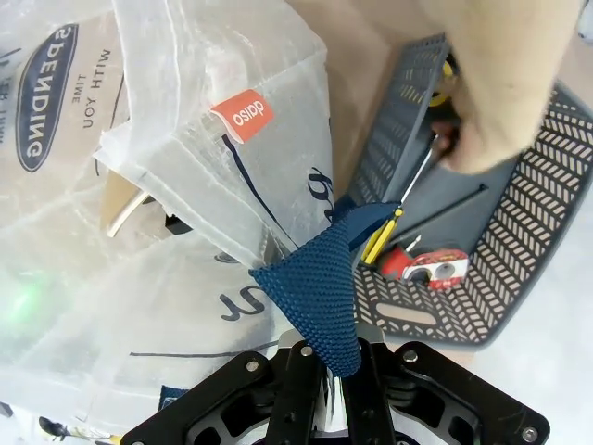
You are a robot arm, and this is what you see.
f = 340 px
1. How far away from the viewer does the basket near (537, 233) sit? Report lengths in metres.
0.311
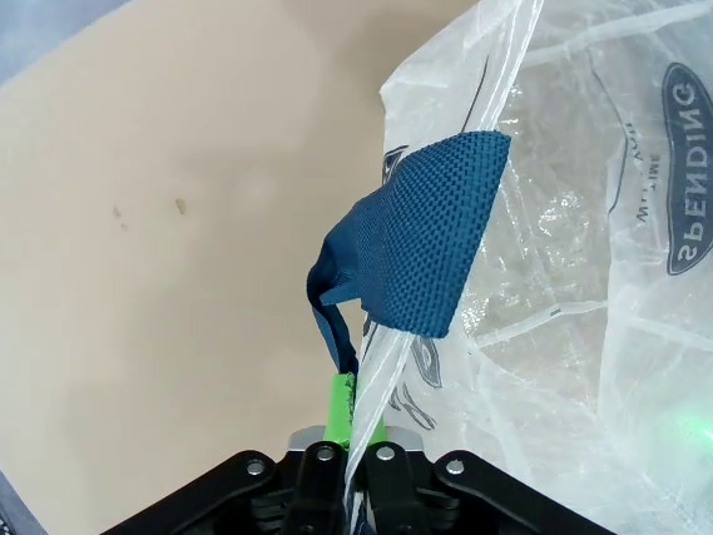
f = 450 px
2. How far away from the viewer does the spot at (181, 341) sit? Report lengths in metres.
0.369
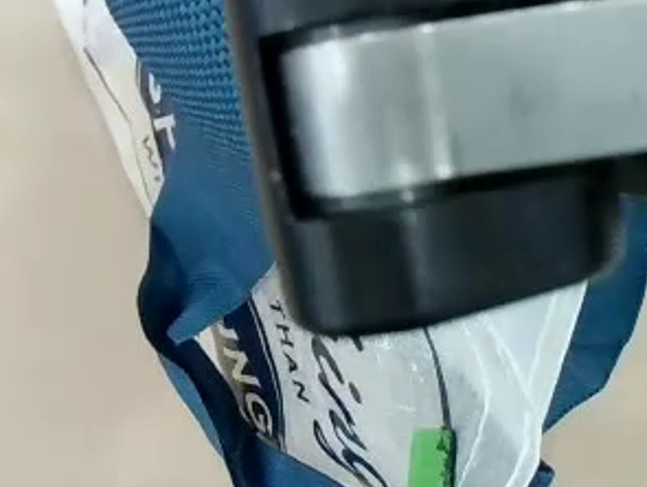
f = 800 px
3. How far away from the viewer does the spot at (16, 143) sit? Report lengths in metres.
0.350
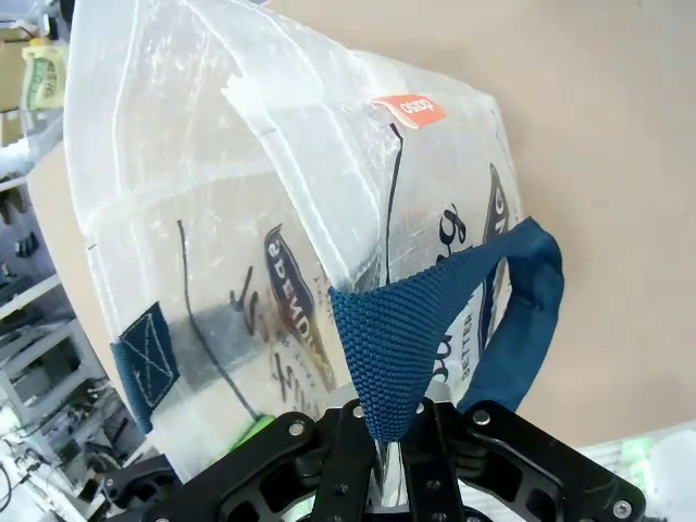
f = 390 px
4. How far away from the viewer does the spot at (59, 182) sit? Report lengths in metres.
0.488
